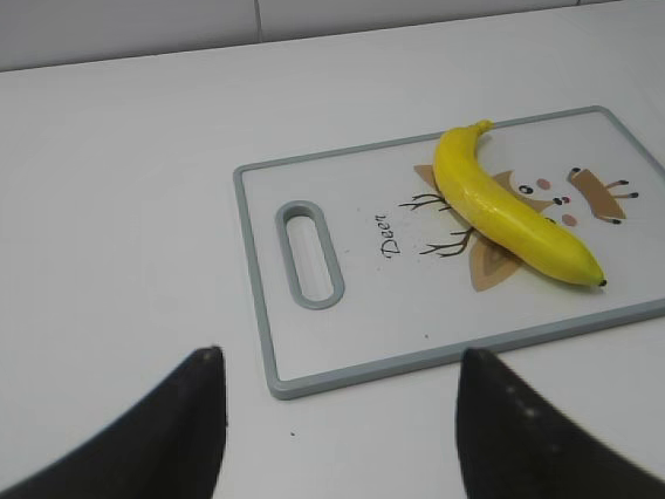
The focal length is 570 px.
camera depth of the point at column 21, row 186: 51.6 cm.
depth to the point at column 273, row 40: 67.5 cm.
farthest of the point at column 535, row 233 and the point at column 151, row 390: The point at column 535, row 233.
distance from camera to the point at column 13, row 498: 6.9 cm.
